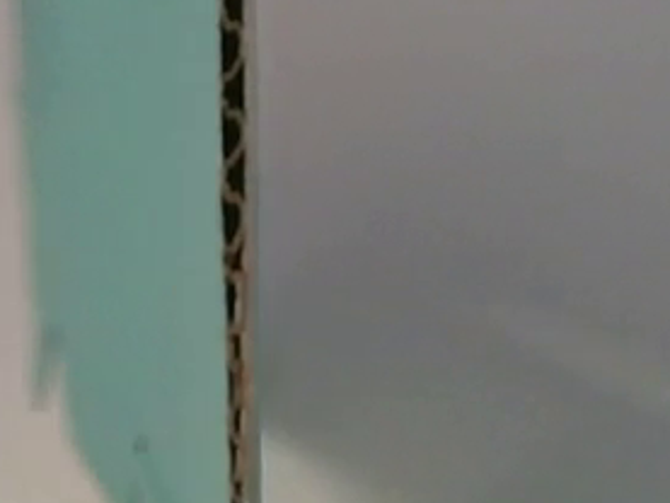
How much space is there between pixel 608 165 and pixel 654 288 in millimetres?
46

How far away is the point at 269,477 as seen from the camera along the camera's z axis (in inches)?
12.83

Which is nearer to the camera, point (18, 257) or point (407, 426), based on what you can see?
point (407, 426)

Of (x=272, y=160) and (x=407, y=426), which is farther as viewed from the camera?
(x=272, y=160)

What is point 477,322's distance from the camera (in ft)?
1.008

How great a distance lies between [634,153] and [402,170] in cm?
8.4

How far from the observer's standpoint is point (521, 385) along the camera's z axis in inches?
11.42

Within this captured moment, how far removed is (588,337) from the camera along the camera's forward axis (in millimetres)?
285

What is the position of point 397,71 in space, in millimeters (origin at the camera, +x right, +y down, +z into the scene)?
(24, -69, 371)

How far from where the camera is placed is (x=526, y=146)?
1.066 feet

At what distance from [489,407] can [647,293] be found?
0.057 metres

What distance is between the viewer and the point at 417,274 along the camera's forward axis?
327mm

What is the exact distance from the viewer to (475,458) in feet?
0.946

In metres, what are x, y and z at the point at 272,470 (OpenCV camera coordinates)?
(-0.022, 0.076, 0.326)

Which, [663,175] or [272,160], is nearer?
[663,175]

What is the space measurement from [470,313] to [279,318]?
0.077 metres

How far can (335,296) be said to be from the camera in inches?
13.51

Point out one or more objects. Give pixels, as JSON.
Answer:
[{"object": "sheet", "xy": [122, 189]}]
